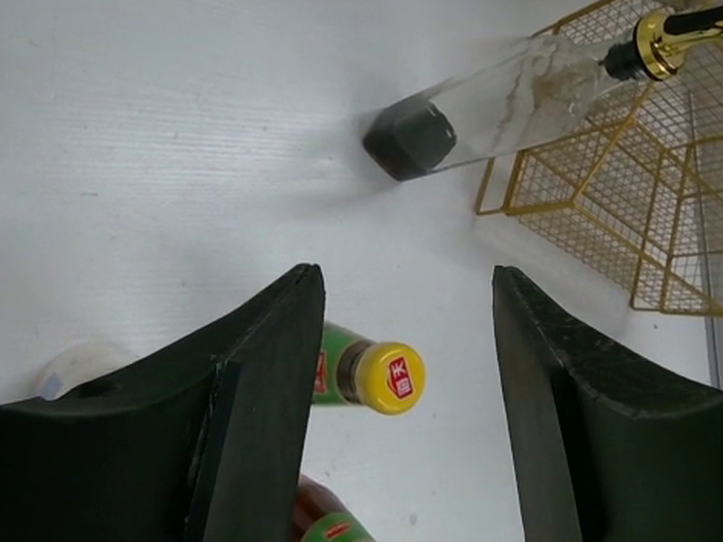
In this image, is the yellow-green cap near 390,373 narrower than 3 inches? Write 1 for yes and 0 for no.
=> 1
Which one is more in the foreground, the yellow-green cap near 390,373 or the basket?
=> The yellow-green cap.
